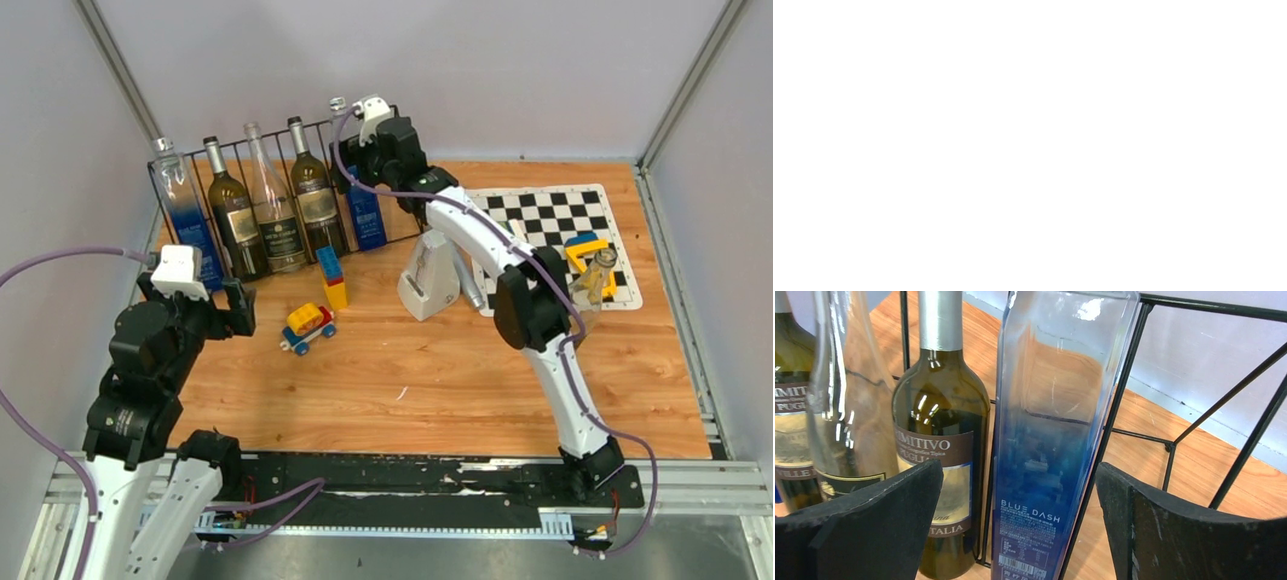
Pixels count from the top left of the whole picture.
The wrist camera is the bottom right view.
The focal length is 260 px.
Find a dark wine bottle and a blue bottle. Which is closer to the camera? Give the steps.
Dark wine bottle: at (938, 436), depth ≈ 18.0 cm
Blue bottle: at (1058, 442), depth ≈ 14.8 cm
Depths: 14.8 < 18.0
Closer to the camera: blue bottle
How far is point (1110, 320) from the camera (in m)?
0.119
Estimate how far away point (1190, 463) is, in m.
0.312
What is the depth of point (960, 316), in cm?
17.4
